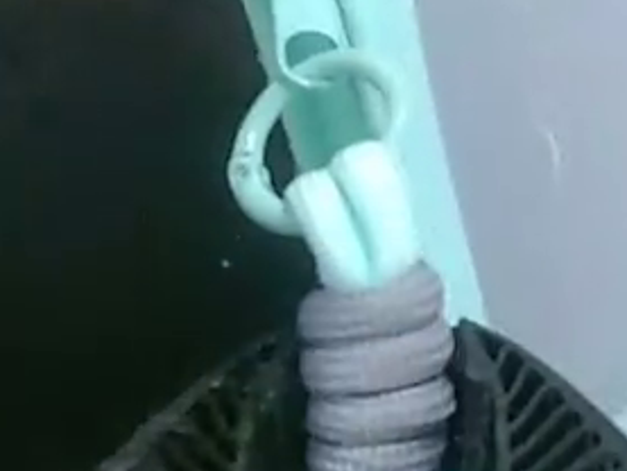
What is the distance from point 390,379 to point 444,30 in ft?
0.28

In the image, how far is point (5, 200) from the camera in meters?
0.23

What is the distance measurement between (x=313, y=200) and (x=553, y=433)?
3.8 cm

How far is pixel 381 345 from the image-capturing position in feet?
0.39

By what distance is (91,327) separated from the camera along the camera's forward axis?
0.23 meters

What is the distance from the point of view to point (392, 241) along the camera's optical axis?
0.391ft

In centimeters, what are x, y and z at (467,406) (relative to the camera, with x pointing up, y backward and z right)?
(-2.0, -11.9, 1.8)

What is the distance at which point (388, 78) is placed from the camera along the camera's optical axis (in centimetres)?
12.9

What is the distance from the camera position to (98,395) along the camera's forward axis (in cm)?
22.2

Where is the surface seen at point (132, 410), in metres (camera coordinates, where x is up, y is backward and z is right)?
(-0.036, -0.221, -0.037)

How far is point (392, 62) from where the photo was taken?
13.2 centimetres

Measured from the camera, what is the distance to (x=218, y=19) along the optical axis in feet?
0.80

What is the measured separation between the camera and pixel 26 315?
22.4cm

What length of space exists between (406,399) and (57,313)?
124 millimetres

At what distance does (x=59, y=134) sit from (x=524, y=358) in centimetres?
14.4

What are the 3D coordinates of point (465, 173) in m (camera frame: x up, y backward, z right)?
(0.011, -0.185, 0.027)

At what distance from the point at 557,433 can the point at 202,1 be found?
0.17 m
